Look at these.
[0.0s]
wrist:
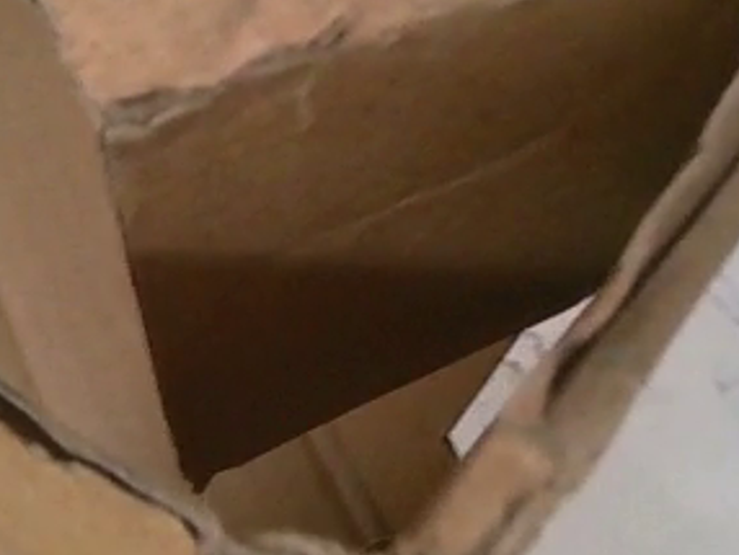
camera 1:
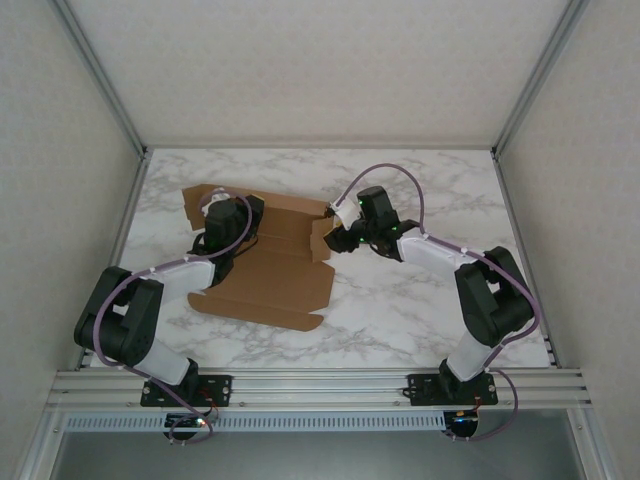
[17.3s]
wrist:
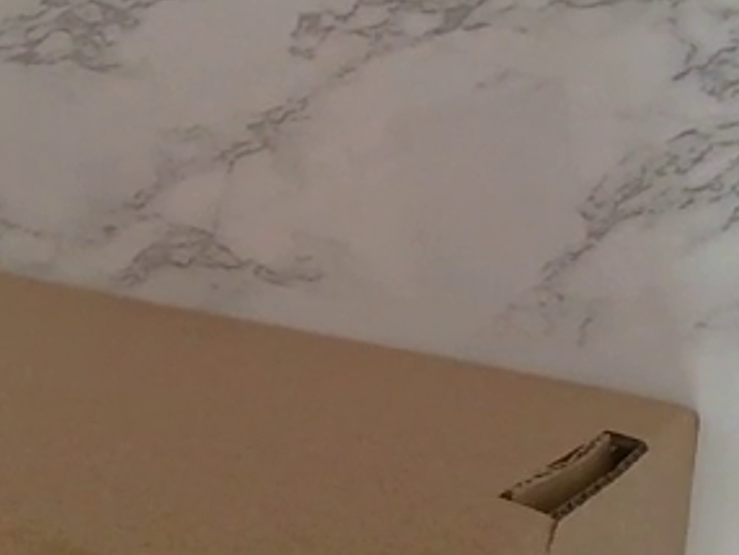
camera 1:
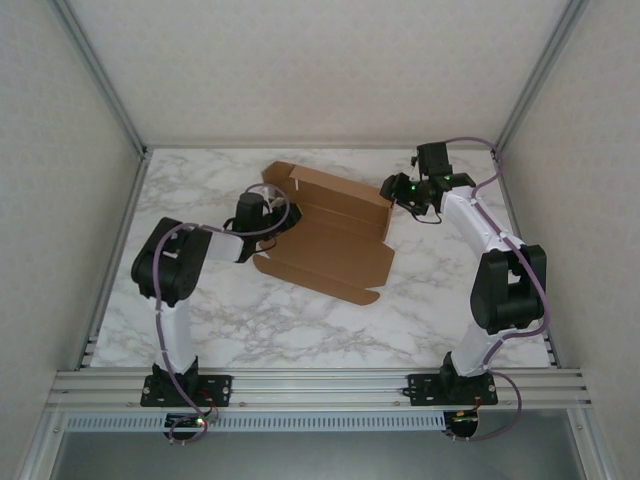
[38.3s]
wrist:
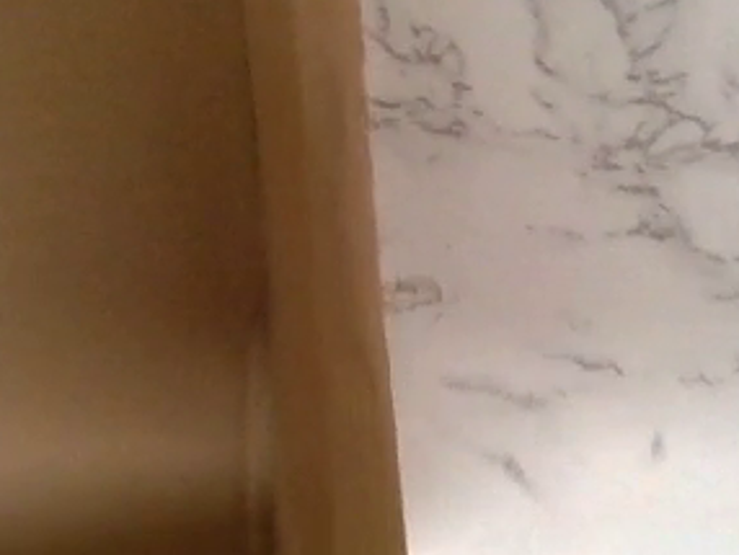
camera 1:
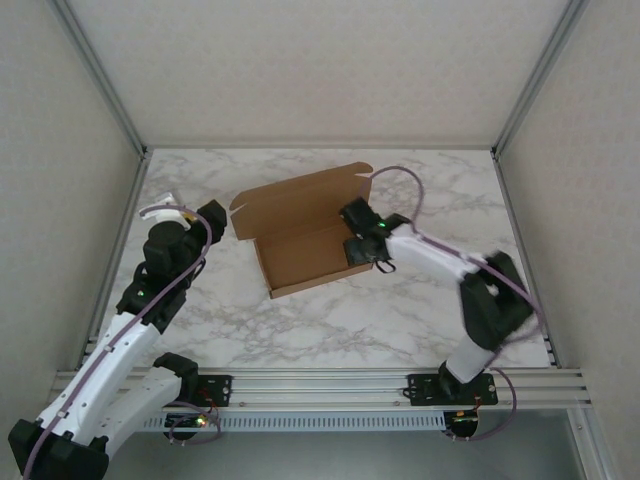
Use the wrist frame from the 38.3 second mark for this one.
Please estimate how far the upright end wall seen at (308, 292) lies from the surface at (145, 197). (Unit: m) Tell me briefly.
0.029 m

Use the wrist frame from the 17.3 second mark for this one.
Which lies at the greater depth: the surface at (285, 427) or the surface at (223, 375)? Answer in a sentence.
It's the surface at (223, 375).

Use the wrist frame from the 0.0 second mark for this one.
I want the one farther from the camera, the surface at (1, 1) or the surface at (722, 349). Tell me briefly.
Probably the surface at (1, 1).

